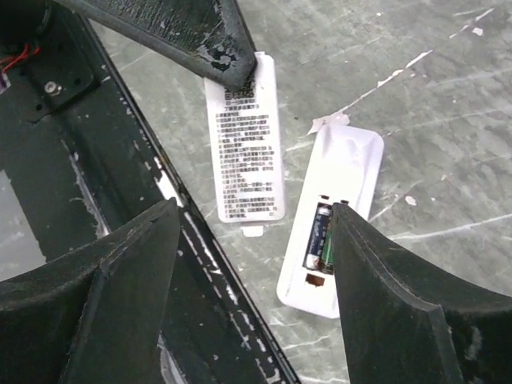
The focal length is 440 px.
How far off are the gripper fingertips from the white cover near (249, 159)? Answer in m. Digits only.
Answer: 0.018
